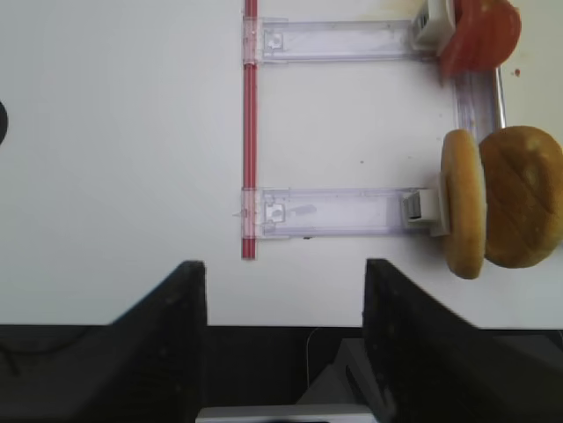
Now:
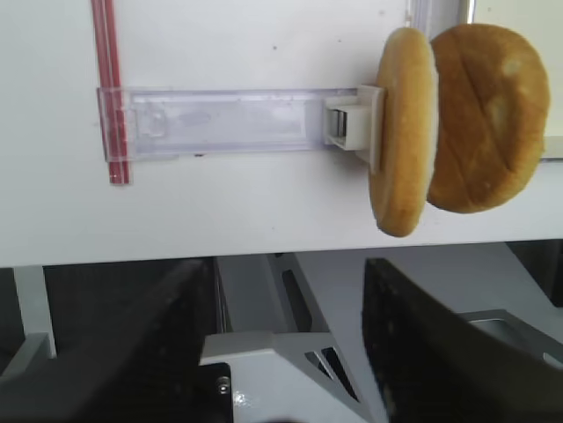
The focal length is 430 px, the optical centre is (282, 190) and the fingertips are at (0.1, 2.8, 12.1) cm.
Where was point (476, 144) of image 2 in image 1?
[522, 203]
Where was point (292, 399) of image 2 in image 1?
out of view
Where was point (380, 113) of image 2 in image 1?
[444, 189]
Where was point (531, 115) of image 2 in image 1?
[554, 170]
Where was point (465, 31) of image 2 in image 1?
[498, 133]
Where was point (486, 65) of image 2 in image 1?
[516, 148]
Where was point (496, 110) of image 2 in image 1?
[530, 174]
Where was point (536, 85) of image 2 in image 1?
[553, 151]
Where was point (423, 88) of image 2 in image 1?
[471, 160]
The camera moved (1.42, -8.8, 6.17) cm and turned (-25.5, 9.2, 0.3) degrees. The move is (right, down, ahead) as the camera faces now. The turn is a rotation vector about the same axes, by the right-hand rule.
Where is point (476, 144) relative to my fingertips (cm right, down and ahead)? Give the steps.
Match in image 1: (522, 203)
Lens distortion: small
Corrected for the turn = (522, 203) rotated by (25.5, -9.2, -0.3) degrees = (454, 6)
Shift in y = 6 − 144 = -138 px
Pixels from centre = 6 − 190 = -184 px
Depth = (focal length × move down − pixels from centre × move ahead) ÷ shift = (430 × (-8.8) − (-184) × 6.17) ÷ (-138) = (-3784 − (-1135.28)) ÷ (-138) = -2648.72 ÷ (-138) = 19.2 cm
Right of the camera = (x − centre x) × depth ÷ focal length = (476 − 282) × 19.2 ÷ 430 = 8.7 cm
Down from the camera = (y − centre y) × depth ÷ focal length = (144 − 190) × 19.2 ÷ 430 = -2.1 cm
From the fingertips = (right, down, depth) − fingertips = (8.7, -2.1, 19.2) − (0.1, 2.8, 12.1) = (8.6, -4.9, 7.1) cm
Between the fingers? no
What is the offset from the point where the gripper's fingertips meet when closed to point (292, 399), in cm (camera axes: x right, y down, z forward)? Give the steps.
Match in image 1: out of view, so can't triangulate
Depth ≈ 28.8 cm
Right of the camera ≈ 0.7 cm
Down from the camera ≈ 13.8 cm
From the fingertips = (right, down, depth) − fingertips = (0.7, 13.8, 28.8) − (0.1, 2.8, 12.1) = (0.6, 11.0, 16.7) cm
Between the fingers? no
